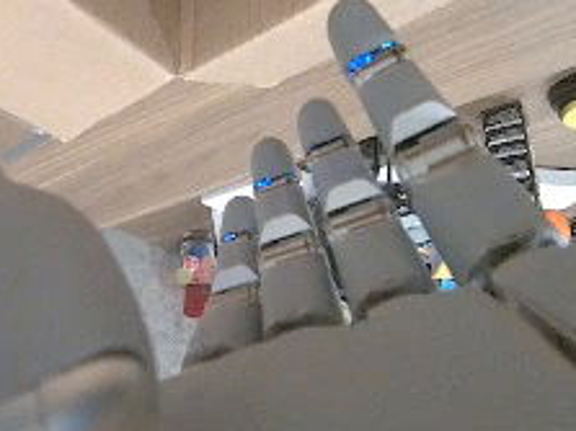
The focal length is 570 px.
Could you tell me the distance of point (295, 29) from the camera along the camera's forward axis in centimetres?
31.0

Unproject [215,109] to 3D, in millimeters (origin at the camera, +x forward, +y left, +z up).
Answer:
(628, 83, 108)

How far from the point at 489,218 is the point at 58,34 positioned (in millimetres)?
255

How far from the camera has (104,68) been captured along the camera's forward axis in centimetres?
31.3

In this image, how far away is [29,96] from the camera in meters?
0.331

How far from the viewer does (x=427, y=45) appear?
549mm

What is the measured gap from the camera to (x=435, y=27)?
52.7 cm

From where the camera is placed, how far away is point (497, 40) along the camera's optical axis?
0.550m

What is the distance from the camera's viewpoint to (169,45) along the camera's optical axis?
1.077ft

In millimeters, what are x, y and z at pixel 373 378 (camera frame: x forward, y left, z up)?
(67, -8, -16)

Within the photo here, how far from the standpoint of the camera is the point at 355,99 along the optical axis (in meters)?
0.623

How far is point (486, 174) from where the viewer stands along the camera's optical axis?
0.103 metres

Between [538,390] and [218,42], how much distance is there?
0.285 meters

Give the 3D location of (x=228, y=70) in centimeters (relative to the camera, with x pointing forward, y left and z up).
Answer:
(34.0, 3.7, 7.9)
